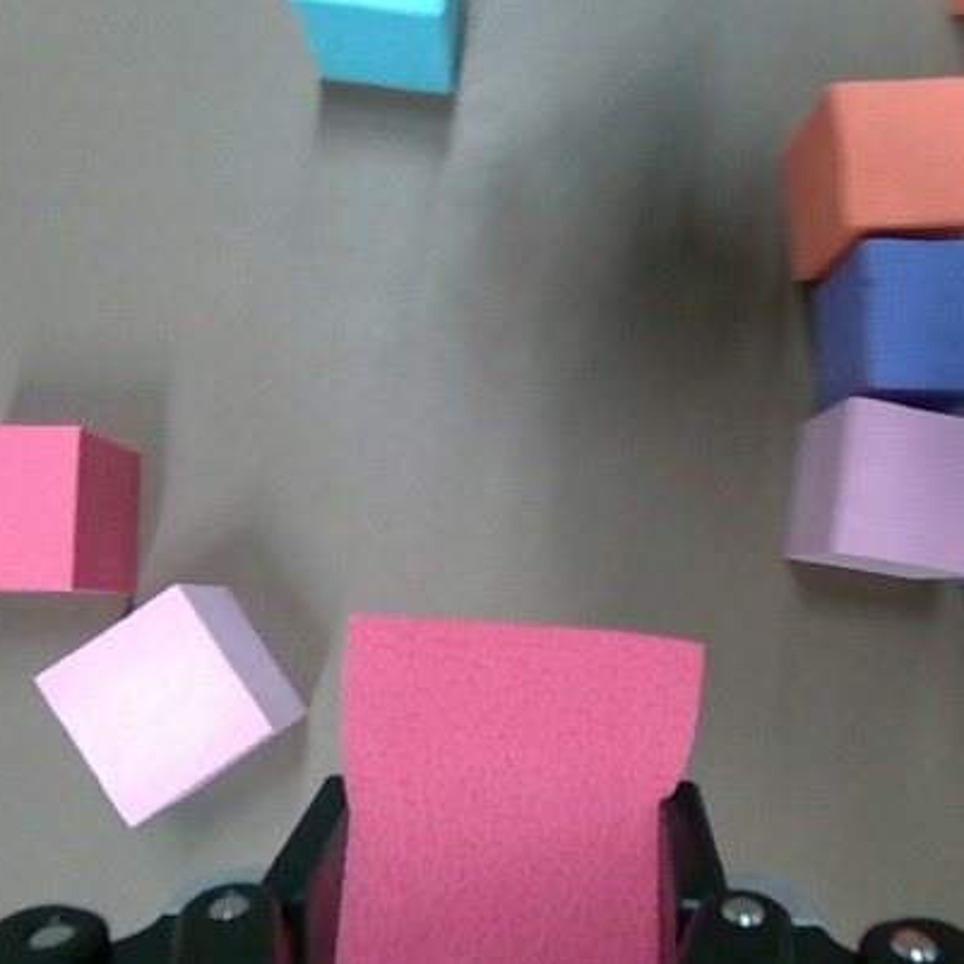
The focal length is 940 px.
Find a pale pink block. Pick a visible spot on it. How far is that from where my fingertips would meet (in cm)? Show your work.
Where the fingertips would meet: pixel (508, 858), depth ≈ 16.4 cm
Pale pink block: pixel (179, 688), depth ≈ 32.9 cm
Forward = object depth - fingertip depth = 32.9 - 16.4 = 16.5 cm
Right of the fingertips ≈ -12.7 cm
Down from the fingertips ≈ 0.2 cm
Total distance = √(forward² + right² + down²) = √(16.5² + (-12.7)² + 0.2²) = 20.8 cm
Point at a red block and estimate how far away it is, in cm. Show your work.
Location: (888, 157)
Opposite edges: (869, 83), (894, 235)
Span in the image = √((894 - 869)² + (235 - 83)²) = 154 px
Physical span ≈ 6.2 cm
Distance from the camera = focal length × physical span / span in the image = 940 × 6.2 / 154 = 37.8 cm
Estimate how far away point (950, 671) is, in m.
0.408
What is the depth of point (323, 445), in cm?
40.0
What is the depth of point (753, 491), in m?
0.410
